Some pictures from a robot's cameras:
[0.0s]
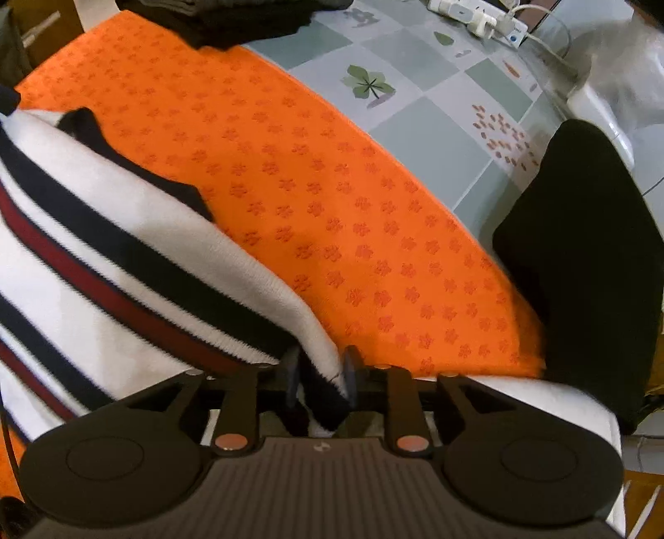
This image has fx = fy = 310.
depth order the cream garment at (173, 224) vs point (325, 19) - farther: Point (325, 19)
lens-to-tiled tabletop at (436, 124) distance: 25.9 cm
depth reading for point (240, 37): 22.9 cm
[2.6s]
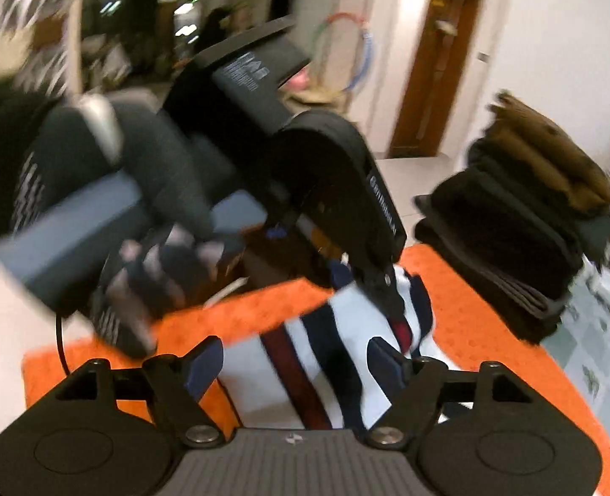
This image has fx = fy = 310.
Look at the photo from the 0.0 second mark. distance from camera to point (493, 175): 25.9 cm
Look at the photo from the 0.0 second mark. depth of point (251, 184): 20.6 cm
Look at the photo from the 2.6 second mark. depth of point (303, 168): 15.3 cm
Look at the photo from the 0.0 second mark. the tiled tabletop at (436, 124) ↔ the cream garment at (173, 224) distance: 25.1 cm
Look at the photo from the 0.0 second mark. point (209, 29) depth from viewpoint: 20.6 cm
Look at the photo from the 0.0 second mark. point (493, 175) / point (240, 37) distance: 28.6 cm
